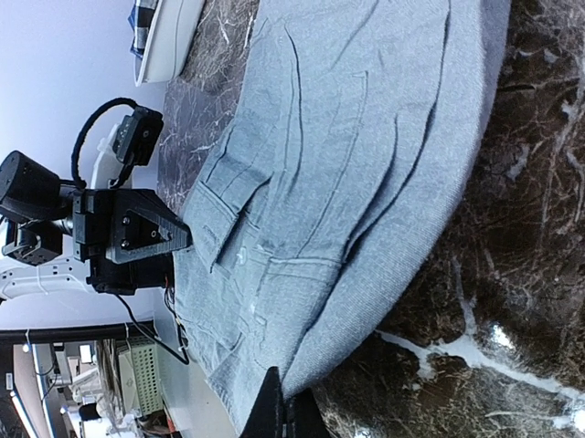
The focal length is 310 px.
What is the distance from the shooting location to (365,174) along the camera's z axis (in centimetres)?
14.4

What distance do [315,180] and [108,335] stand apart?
2.572ft

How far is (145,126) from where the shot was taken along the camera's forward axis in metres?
0.256

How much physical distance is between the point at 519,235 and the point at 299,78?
163 millimetres

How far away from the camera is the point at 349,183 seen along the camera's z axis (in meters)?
0.153

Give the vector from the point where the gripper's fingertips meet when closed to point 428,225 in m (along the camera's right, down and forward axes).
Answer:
(0.054, -0.050, 0.016)

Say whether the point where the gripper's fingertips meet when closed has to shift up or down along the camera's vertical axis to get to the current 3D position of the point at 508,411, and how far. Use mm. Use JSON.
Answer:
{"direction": "down", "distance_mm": 32}

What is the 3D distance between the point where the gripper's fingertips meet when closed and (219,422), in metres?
0.381

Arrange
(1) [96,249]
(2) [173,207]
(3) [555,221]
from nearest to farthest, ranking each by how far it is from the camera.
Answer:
(3) [555,221] < (1) [96,249] < (2) [173,207]

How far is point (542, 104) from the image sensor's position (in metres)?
0.087

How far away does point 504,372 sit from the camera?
0.100 m

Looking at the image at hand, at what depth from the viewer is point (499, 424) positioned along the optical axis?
9.6 cm

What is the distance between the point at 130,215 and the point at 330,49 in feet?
0.690

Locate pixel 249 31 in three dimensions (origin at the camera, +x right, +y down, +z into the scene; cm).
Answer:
(-3.7, -19.9, 28.8)

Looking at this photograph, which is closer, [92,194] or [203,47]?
[92,194]

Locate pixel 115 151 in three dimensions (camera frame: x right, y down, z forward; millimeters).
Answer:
(-157, -63, 258)

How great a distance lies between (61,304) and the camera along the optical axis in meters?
0.630

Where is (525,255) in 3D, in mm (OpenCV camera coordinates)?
(95, 14, 97)

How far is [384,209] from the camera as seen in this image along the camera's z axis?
0.133 metres

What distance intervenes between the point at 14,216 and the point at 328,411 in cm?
35.0

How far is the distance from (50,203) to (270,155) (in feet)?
0.752

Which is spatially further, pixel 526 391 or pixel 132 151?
pixel 132 151

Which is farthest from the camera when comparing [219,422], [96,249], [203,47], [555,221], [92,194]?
[203,47]

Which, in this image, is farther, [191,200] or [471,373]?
[191,200]

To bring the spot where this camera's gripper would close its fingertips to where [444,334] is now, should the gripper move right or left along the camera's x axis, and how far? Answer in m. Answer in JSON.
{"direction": "right", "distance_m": 0.075}

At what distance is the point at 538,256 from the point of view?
0.092m
